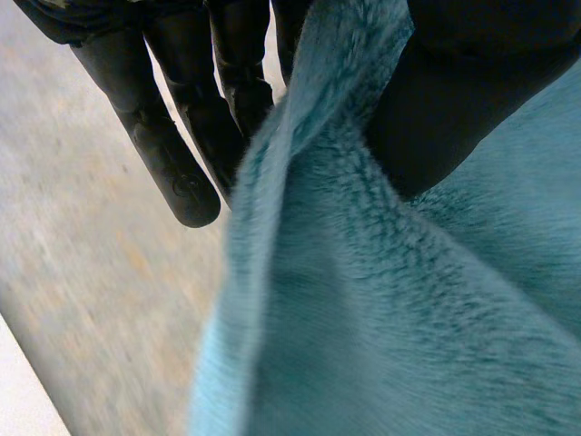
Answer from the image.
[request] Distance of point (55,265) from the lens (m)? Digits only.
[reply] 0.598
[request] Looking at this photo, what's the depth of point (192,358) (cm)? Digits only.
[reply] 55.5
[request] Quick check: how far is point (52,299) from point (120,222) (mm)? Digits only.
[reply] 163
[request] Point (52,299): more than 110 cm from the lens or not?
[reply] no
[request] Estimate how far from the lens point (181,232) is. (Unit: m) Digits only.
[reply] 0.606
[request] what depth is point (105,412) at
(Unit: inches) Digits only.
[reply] 21.2
